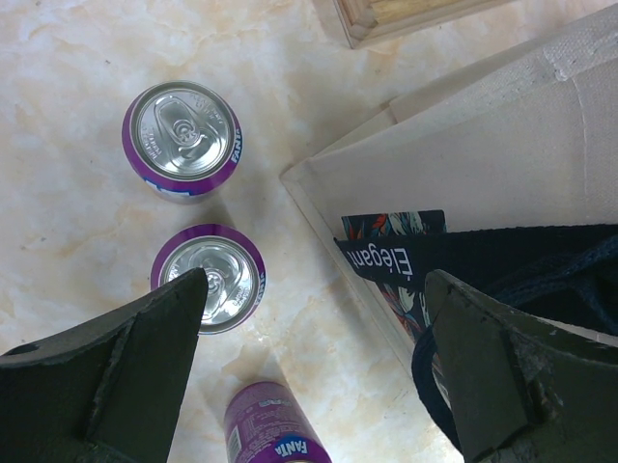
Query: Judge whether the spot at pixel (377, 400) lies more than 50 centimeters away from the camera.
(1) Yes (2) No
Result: 2
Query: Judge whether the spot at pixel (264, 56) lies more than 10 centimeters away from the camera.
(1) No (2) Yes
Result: 2
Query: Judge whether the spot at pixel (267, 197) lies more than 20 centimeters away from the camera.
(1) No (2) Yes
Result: 2
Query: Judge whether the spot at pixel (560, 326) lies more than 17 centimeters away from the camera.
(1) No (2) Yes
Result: 1
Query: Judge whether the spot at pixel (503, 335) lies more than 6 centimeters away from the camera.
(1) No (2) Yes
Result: 2
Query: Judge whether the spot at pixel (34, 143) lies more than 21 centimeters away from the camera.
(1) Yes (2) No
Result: 1
